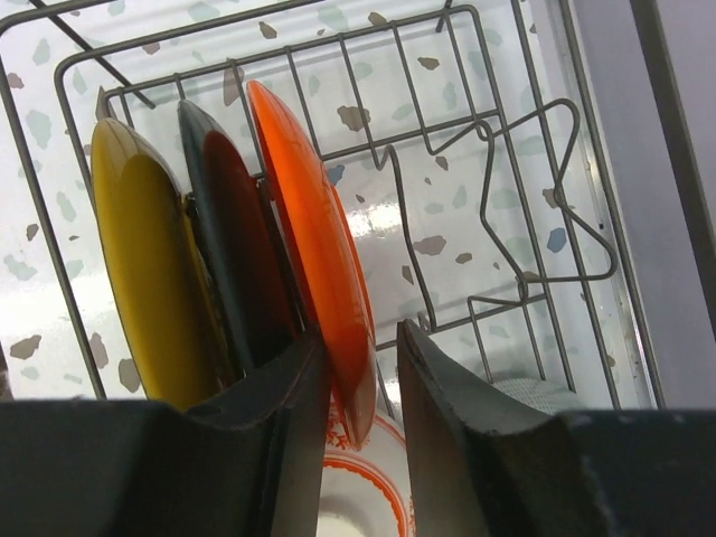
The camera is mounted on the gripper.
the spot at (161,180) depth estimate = 146 mm
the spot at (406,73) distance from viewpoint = 261 mm
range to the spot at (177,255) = 132 mm
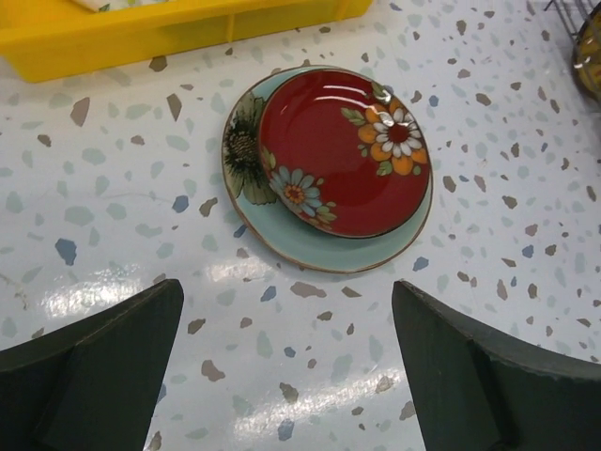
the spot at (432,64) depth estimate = 421 mm
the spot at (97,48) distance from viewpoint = 283 mm
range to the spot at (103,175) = 289 mm
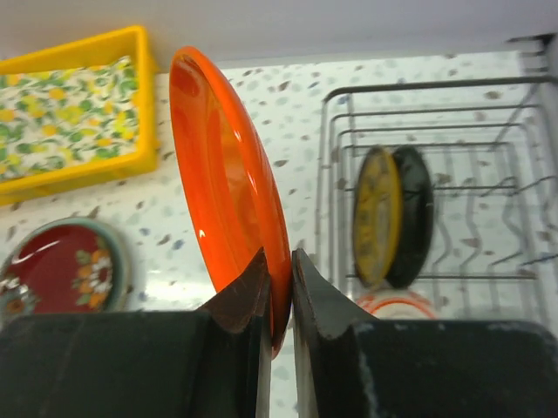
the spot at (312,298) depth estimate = 88 mm
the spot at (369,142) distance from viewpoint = 478 mm
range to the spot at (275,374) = 396 mm
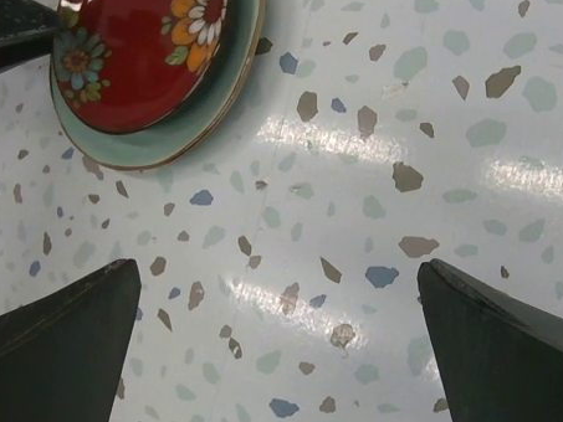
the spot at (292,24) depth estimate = 313 mm
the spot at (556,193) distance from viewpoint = 236 mm
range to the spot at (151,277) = 355 mm
